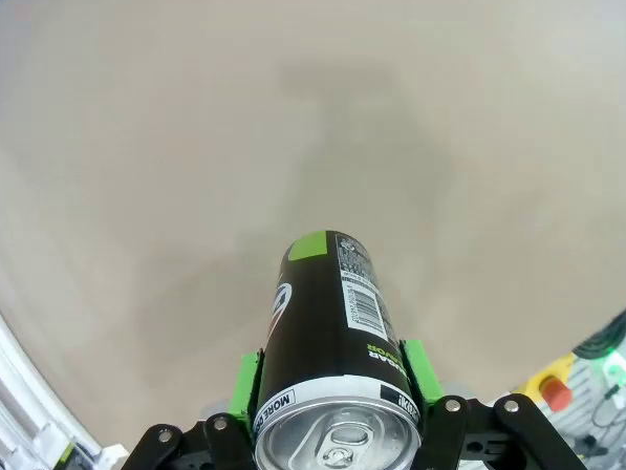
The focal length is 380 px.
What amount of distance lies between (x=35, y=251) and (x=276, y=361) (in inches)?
11.43

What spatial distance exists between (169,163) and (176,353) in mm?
163

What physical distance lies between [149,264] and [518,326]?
1.075ft

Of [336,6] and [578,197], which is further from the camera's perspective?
[578,197]

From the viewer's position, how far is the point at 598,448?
516mm

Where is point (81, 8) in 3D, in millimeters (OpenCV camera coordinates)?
(-191, -188, 233)

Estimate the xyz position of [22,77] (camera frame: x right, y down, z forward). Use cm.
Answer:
(-25.4, -14.0, 24.4)

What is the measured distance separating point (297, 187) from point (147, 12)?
0.18m

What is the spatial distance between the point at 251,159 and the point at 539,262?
0.26 m

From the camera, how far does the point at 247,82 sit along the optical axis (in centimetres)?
25.6

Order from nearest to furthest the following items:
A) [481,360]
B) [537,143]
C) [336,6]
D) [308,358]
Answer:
1. [308,358]
2. [336,6]
3. [537,143]
4. [481,360]

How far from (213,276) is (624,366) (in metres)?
0.60

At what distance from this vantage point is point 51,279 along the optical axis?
0.29 meters

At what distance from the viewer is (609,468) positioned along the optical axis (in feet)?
1.75

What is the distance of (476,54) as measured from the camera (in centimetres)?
25.2

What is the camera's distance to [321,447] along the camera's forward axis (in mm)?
107

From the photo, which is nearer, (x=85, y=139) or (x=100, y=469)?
(x=85, y=139)

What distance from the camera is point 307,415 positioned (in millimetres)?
103

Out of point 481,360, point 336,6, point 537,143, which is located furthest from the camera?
point 481,360

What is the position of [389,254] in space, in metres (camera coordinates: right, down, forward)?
(0.059, 0.015, 0.290)

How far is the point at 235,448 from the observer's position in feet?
0.30

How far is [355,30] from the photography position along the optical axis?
0.25 m
